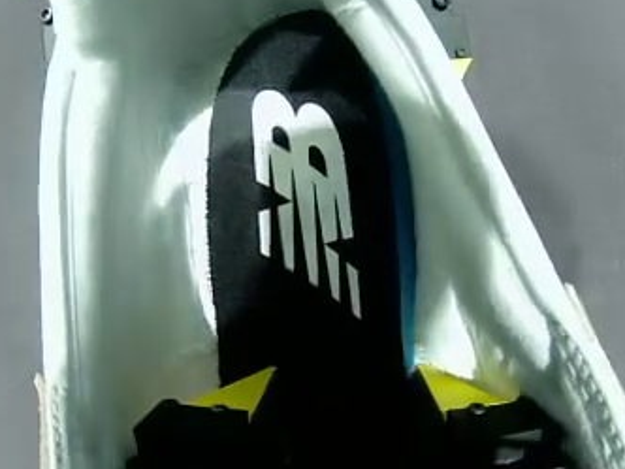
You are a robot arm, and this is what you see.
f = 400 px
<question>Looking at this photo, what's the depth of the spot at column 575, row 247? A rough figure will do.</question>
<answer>139 millimetres</answer>
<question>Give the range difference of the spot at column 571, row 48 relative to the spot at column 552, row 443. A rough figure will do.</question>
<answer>80 millimetres</answer>
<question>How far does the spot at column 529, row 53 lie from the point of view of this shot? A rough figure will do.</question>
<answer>142 millimetres</answer>
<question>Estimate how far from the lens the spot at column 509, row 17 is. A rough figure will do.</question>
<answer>142 millimetres</answer>
